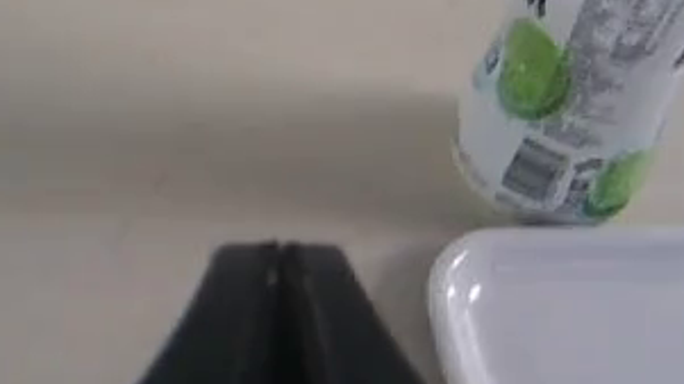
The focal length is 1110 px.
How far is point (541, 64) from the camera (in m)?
0.358
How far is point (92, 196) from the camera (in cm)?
38.3
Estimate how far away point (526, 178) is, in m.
0.383
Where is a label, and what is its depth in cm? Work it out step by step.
Location: (612, 12)
Edges: (501, 29), (672, 97)
Size in pixels = sqrt((672 - 501)**2 + (97 - 29)**2) = 184 px
True size ~ 5.7 cm
Distance = focal length * true size / size in pixels = 1110 * 5.7 / 184 = 34.4 cm
